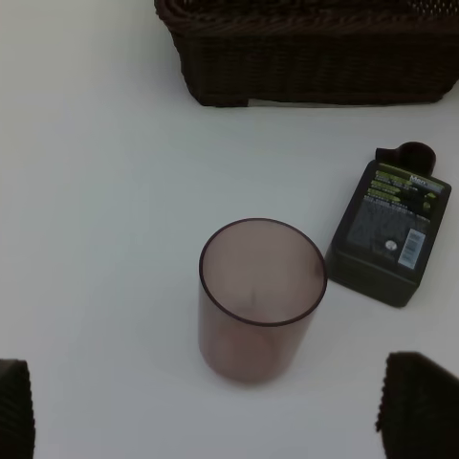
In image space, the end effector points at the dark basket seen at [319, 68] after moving up.
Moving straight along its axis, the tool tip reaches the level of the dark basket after 37.8 centimeters.
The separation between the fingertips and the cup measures 24.4 centimeters.
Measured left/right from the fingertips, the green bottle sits 13.4 centimeters right.
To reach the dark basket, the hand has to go right.
